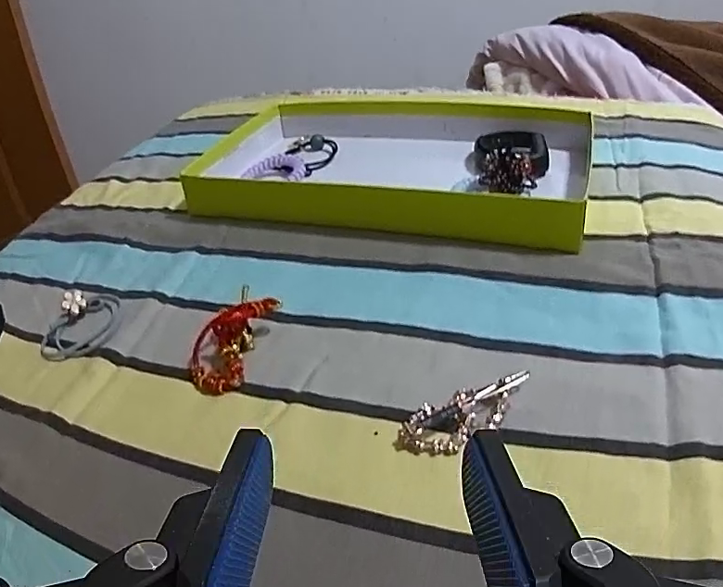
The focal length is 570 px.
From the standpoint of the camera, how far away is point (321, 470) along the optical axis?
222mm

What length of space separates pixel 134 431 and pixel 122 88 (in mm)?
1332

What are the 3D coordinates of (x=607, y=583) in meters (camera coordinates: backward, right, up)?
(-0.068, 0.035, -0.041)

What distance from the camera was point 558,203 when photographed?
0.984 feet

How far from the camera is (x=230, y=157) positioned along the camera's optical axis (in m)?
0.455

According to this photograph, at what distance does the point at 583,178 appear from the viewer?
38.2cm

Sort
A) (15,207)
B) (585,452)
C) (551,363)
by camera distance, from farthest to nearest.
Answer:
(15,207) → (551,363) → (585,452)

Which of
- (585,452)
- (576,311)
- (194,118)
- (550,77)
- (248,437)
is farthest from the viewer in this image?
(550,77)

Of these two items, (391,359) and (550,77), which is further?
(550,77)

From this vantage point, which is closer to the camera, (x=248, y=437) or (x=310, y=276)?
(x=248, y=437)

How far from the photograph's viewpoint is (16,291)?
0.373m

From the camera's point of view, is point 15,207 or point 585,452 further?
point 15,207

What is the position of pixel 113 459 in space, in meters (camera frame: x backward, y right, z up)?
(-0.237, -0.114, -0.076)

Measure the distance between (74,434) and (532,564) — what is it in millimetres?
245

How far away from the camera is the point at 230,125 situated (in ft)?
1.887

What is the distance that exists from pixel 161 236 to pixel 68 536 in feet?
0.801

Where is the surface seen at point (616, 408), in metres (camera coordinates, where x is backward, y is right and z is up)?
(-0.224, 0.109, -0.049)

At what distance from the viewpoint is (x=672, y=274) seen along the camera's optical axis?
11.05 inches

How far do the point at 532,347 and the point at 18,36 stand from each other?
44.22 inches

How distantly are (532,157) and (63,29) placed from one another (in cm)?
132.9

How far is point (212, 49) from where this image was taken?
4.328 feet

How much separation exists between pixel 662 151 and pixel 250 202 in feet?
1.047

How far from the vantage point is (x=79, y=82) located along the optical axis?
1285mm
